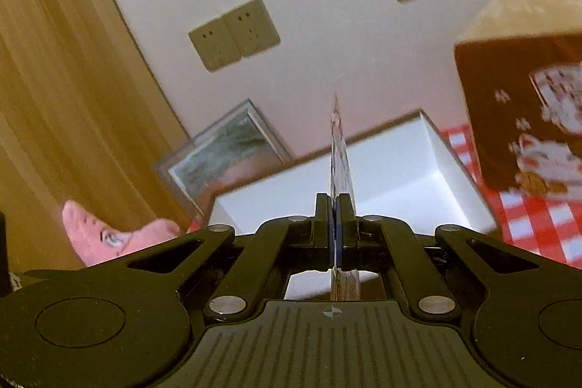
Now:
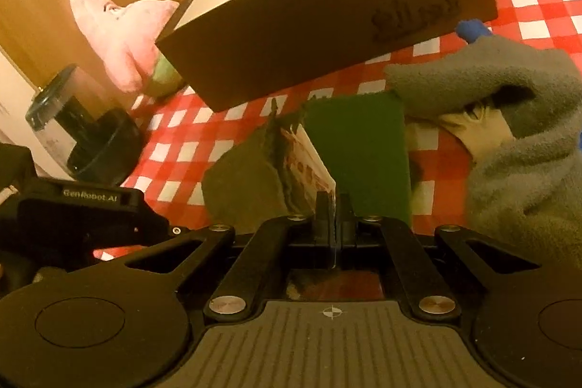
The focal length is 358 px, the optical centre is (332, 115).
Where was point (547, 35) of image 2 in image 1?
hidden
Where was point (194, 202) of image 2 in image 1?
out of view
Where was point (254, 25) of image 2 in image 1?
hidden
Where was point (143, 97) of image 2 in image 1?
hidden
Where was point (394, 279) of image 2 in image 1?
on the gripper
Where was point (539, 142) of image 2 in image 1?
out of view
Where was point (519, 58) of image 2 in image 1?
hidden
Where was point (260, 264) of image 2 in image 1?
on the gripper
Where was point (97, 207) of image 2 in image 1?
out of view
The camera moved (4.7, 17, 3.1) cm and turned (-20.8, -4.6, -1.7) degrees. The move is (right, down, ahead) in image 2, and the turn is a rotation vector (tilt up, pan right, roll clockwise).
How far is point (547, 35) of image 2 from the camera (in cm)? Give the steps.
In image 1: hidden, so can't triangulate
Depth by eye ≈ 27.9 cm
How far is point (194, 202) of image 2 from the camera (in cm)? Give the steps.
In image 1: out of view, so can't triangulate
Depth by eye ≈ 33.7 cm
